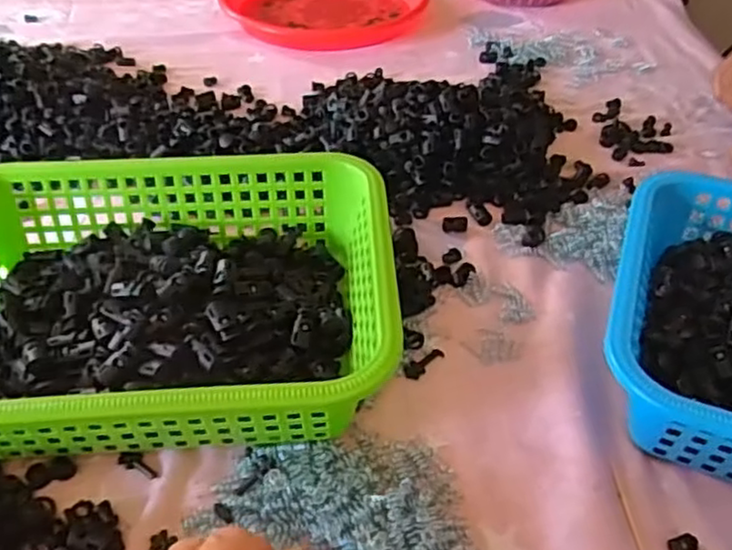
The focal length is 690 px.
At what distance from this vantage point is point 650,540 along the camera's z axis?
370 mm

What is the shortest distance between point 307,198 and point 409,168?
0.120 meters

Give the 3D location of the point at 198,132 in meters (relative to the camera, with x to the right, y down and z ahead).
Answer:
(-0.147, -0.126, 0.604)

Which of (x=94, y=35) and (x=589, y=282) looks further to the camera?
(x=94, y=35)

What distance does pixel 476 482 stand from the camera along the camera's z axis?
39.2cm

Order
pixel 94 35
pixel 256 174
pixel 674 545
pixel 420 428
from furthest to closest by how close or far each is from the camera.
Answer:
pixel 94 35 > pixel 256 174 > pixel 420 428 > pixel 674 545

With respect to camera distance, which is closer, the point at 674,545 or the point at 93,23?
the point at 674,545

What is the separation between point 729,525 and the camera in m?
0.374

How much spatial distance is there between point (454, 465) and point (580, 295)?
0.166 meters

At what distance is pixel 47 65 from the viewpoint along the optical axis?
26.11 inches

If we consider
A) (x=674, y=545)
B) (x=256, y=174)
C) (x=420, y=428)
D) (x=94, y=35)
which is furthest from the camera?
(x=94, y=35)

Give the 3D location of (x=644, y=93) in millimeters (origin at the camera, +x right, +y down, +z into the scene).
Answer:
(298, -195, 728)

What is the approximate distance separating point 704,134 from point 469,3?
1.241ft

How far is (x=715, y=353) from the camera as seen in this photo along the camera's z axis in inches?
15.95

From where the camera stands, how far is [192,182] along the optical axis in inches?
19.28

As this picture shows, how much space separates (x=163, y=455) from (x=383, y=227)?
0.187 meters

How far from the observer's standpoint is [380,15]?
84.9cm

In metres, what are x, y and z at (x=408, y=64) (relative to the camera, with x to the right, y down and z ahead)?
(0.048, -0.236, 0.763)

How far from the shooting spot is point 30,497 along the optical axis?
38.2cm

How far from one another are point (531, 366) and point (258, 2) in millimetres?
639

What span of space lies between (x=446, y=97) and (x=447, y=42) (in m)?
0.238

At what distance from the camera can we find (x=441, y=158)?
0.584m

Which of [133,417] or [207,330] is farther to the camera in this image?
[207,330]
